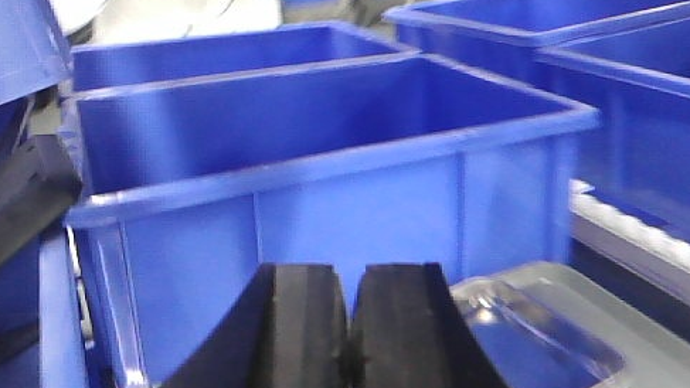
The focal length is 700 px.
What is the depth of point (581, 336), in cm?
57.9
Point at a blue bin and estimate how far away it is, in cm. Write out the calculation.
Pixel: (403, 159)
Edge pixels: (79, 246), (567, 180)
Size in the image = √((567 − 79)² + (246 − 180)²) = 492 px
Real size ≈ 45.8 cm
Depth = focal length × real size ÷ size in the image = 700 × 45.8 ÷ 492 = 65.2 cm
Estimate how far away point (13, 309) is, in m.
0.641
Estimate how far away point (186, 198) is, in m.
0.542
